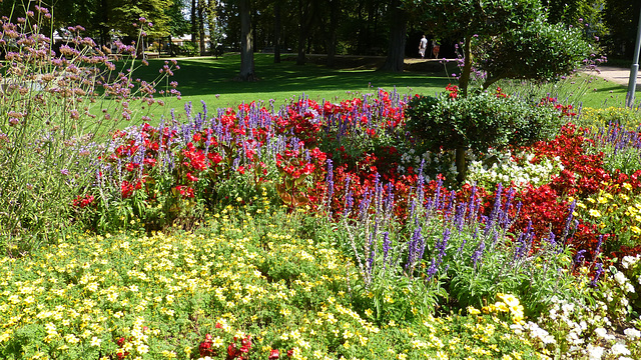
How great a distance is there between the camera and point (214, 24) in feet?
207

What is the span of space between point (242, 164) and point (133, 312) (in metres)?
2.62

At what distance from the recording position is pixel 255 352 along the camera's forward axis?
277 cm

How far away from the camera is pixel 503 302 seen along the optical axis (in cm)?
346

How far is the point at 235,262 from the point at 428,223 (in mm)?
1700

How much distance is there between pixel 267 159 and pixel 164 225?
151cm

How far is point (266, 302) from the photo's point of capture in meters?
3.19

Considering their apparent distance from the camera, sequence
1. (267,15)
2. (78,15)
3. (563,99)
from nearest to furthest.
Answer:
(563,99) → (78,15) → (267,15)

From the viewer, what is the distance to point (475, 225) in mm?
4172

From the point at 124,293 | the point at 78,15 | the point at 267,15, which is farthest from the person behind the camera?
the point at 267,15

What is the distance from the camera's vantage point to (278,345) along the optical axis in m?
2.81

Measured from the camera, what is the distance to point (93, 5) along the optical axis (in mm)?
30672

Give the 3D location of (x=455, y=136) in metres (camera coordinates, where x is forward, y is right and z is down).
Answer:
(5.43, 1.69, -0.55)

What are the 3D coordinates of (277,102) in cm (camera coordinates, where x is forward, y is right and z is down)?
(1246, -123, -224)

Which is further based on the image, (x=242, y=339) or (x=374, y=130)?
(x=374, y=130)

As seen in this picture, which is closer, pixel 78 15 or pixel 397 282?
pixel 397 282

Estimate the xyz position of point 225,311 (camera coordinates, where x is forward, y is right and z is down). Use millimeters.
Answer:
(3162, -692, 963)

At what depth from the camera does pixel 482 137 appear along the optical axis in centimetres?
544

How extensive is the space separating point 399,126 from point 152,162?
3694 millimetres

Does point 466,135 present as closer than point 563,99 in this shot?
Yes

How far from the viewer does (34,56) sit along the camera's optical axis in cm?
383

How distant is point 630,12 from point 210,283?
39.3 meters

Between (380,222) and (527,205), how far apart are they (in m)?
1.88
